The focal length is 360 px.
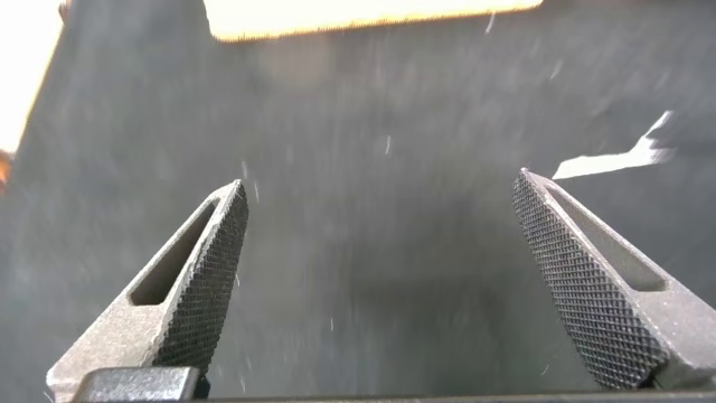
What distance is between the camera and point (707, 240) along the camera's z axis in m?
0.263

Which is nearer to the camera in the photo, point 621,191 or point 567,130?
point 621,191

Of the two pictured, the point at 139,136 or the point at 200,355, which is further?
the point at 139,136

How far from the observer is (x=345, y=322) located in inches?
9.47

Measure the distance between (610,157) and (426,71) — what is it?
180 mm

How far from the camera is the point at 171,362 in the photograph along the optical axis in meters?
0.073

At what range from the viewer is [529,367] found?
223mm

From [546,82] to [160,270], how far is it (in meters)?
0.376

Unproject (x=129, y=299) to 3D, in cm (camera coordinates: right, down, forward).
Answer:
(-4.8, 2.1, 7.7)

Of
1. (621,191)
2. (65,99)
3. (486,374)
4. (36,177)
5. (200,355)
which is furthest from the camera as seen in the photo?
(65,99)

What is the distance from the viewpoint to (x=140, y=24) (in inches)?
16.43

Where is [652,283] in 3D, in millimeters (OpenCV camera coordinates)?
(65, 18, 78)

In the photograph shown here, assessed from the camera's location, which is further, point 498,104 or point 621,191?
point 498,104

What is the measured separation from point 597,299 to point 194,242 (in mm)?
100

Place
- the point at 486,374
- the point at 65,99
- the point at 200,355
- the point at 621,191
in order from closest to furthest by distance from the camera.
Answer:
1. the point at 200,355
2. the point at 486,374
3. the point at 621,191
4. the point at 65,99

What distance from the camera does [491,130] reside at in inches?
12.62

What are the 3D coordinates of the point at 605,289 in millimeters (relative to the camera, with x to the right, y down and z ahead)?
(56, 20, 79)

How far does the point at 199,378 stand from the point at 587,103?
1.267 feet

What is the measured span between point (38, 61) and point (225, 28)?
8.18 inches

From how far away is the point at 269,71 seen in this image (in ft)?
1.210

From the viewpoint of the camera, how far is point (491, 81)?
0.351 meters

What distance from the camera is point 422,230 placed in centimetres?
27.4

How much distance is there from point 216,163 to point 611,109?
0.361 metres
